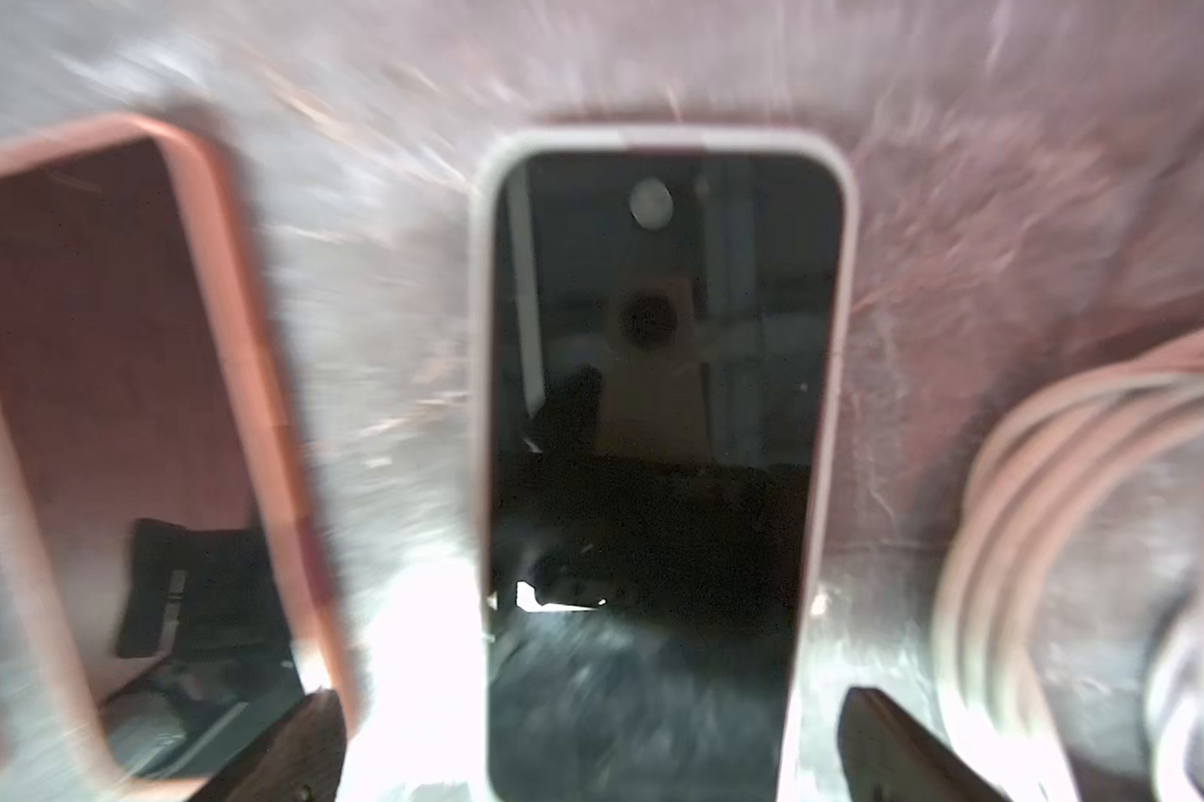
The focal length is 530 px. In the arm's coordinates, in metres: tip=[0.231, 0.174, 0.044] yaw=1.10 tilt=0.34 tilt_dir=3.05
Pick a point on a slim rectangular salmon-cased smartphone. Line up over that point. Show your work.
Slim rectangular salmon-cased smartphone: at (101, 327)
Spot straight below the gripper: (604, 629)
Offset right in the image ~ -0.124 m
Offset up in the image ~ 0.067 m
Image right, in the arm's axes = (cos(yaw), sin(yaw)) = (cos(1.10), sin(1.10)) = (0.454, 0.891)
Image up, in the arm's axes = (-sin(yaw), cos(yaw)) = (-0.891, 0.454)
Move = offset right * image right + offset up * image up = -0.124 * (0.454, 0.891) + 0.067 * (-0.891, 0.454) = (-0.116, -0.080) m
Target = tip + move = (0.231, 0.174) + (-0.116, -0.080) = (0.115, 0.094) m
Length of the move = sqrt((-0.116)**2 + (-0.080)**2) = 0.141 m
Already lined up (within 0.02 m)? 0.141 >= 0.02, so no
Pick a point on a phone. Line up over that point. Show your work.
Phone: at (668, 242)
Spot straight below the gripper: (604, 629)
Offset right in the image ~ 0.012 m
Offset up in the image ~ 0.084 m
Image right, in the arm's axes = (cos(yaw), sin(yaw)) = (cos(1.10), sin(1.10)) = (0.454, 0.891)
Image up, in the arm's axes = (-sin(yaw), cos(yaw)) = (-0.891, 0.454)
Move = offset right * image right + offset up * image up = 0.012 * (0.454, 0.891) + 0.084 * (-0.891, 0.454) = (-0.069, 0.049) m
Target = tip + move = (0.231, 0.174) + (-0.069, 0.049) = (0.162, 0.223) m
Length of the move = sqrt((-0.069)**2 + 0.049**2) = 0.085 m
Already lined up (within 0.02 m)? 0.085 >= 0.02, so no
